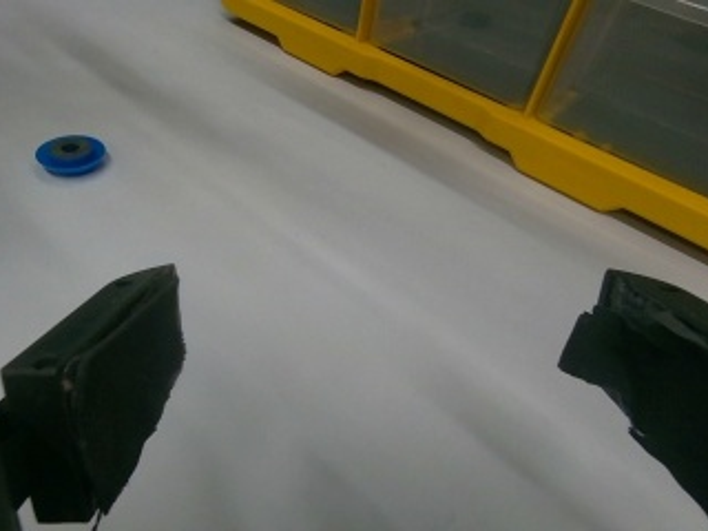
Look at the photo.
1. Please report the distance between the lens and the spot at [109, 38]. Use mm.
About 320 millimeters.
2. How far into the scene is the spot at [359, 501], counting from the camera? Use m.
About 0.13 meters.
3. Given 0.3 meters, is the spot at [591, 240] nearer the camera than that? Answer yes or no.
Yes.
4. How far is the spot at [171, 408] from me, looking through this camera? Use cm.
About 14 centimeters.
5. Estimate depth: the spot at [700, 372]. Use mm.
About 69 millimeters.
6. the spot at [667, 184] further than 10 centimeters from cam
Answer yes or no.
Yes.
